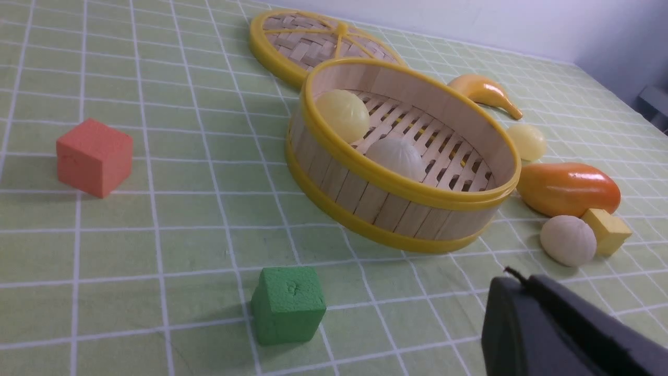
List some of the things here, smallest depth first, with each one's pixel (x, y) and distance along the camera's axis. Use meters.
- green block: [288, 304], 0.274 m
- red block: [94, 157], 0.307 m
- white garlic bulb: [398, 155], 0.390 m
- white garlic bulb: [569, 240], 0.444 m
- yellow block: [610, 232], 0.472 m
- orange sweet potato: [551, 190], 0.499 m
- round bamboo steamer basket: [474, 166], 0.499 m
- round bamboo steamer basket: [289, 44], 0.577 m
- yellow banana: [479, 89], 0.688 m

